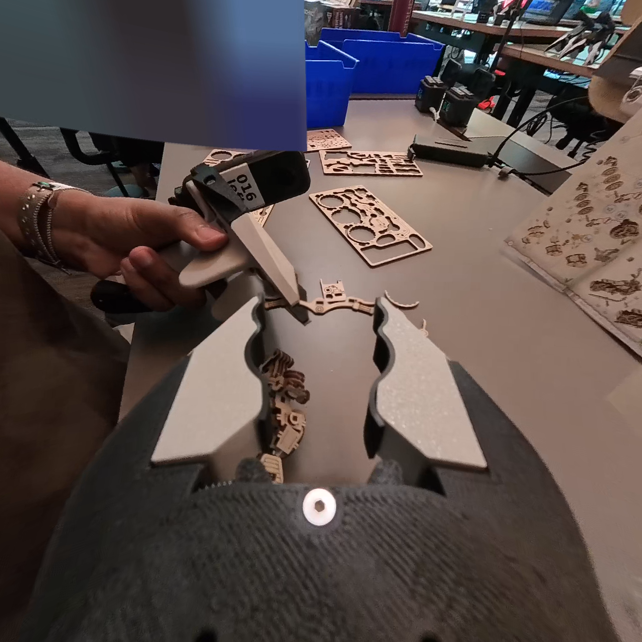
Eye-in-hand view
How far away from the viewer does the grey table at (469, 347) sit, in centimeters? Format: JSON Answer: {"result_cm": 24}
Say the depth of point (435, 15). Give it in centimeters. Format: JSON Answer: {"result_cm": 210}
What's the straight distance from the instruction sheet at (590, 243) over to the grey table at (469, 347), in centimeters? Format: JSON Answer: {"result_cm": 18}
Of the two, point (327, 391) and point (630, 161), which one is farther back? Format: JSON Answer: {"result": "point (630, 161)"}
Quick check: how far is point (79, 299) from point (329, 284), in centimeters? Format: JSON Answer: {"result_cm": 138}
